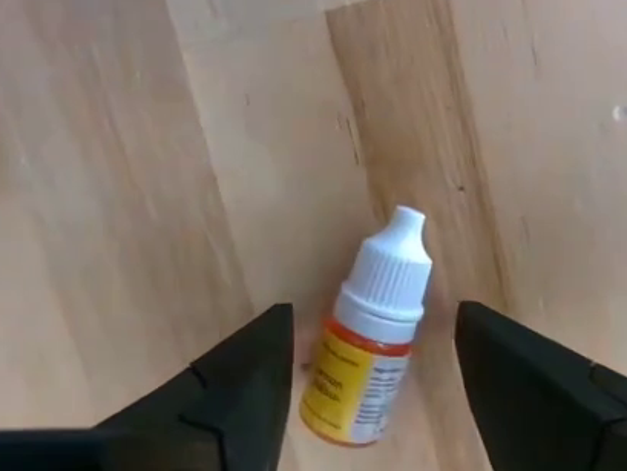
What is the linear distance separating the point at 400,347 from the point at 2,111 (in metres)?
0.10

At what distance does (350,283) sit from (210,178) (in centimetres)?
3.7

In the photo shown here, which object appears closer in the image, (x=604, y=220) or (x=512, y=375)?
(x=512, y=375)

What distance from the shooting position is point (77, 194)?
112mm

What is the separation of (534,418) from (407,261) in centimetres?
3.5

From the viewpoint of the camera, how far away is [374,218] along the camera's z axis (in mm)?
107

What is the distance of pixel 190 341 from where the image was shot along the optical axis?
0.12 m

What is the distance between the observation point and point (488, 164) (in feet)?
0.34

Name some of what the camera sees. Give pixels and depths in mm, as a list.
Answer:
- orange-labelled dropper bottle (370, 335): 96 mm

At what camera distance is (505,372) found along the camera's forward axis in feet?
0.27

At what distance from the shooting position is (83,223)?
0.11 meters

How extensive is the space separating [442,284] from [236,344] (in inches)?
1.90

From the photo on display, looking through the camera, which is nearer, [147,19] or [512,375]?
[512,375]

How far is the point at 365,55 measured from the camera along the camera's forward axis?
100mm

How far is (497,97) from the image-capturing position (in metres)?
0.10

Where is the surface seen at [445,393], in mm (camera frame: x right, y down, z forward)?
(30, 36, 113)

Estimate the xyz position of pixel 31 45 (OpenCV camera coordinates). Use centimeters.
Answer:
(-5.8, -3.9, 10.6)
